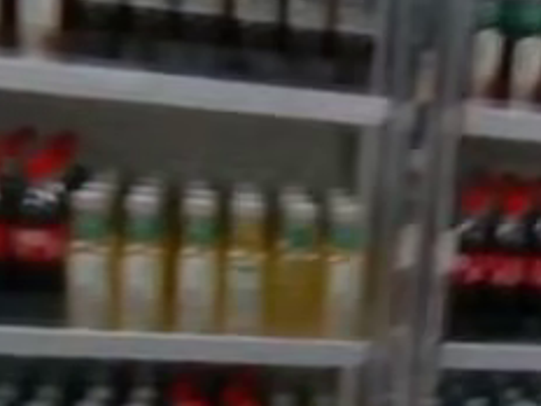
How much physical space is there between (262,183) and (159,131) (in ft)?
0.76

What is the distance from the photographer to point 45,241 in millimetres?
1113

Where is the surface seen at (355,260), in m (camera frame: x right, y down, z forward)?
(0.129, 0.086, 1.143)

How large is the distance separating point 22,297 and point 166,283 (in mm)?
197

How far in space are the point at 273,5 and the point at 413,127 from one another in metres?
0.27

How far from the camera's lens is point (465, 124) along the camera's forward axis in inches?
44.19

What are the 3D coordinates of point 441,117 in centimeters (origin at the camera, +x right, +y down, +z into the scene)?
(22.5, -11.0, 100.0)

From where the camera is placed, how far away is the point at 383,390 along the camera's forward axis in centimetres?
109.8

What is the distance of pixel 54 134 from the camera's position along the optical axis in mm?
1398

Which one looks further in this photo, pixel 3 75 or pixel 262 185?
pixel 262 185

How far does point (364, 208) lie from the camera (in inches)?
46.70

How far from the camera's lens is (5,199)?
1.11 m

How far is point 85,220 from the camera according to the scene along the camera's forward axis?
111.8 centimetres

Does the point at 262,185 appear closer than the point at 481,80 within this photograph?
No

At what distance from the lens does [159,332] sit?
1.13 m

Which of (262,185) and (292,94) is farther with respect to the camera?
(262,185)

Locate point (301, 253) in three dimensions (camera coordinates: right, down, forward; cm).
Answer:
(5.0, 7.5, 114.4)

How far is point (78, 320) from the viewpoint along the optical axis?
1127 millimetres

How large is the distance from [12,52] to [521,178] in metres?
0.84

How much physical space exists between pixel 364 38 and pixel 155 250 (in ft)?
1.41

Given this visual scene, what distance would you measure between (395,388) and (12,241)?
563 mm
